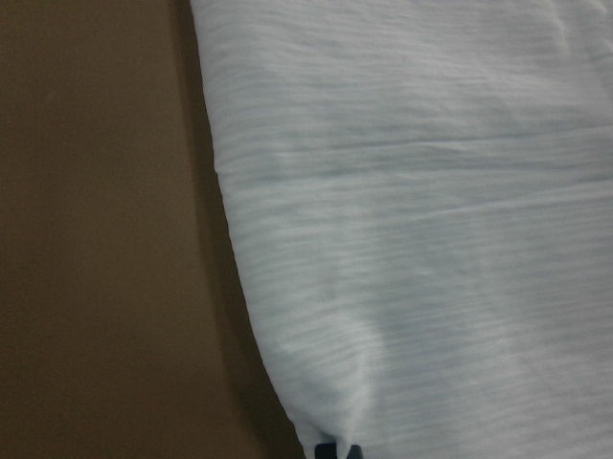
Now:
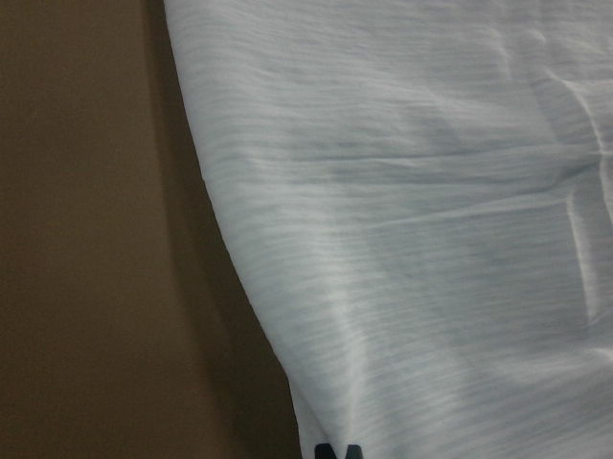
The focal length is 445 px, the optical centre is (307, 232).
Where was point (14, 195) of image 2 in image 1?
[47, 176]
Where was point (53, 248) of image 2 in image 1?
[91, 238]
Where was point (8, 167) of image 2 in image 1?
[39, 143]
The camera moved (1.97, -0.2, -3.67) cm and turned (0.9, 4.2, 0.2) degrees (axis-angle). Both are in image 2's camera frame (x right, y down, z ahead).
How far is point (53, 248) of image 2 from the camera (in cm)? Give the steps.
In image 1: (91, 238)
Lens distortion: small
Without the rotation = (91, 238) rotated by (-0.9, -4.2, -0.2) degrees = (49, 246)
Shift in x = 49 − 53 = -4 px, too small to triangulate
Depth by eye ≈ 19.4 cm
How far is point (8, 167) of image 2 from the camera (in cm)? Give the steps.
In image 1: (39, 143)
Lens distortion: small
Without the rotation = (39, 143) rotated by (-0.9, -4.2, -0.2) degrees = (-7, 147)
Shift in y = 147 − 167 = -20 px
Pixels from centre = 147 − 232 = -85 px
Depth = (focal length × move down − pixels from centre × move ahead) ÷ shift = (445 × (-0.2) − (-85) × (-3.67)) ÷ (-20) = (-89 − 311.95) ÷ (-20) = -400.95 ÷ (-20) = 20.0 cm
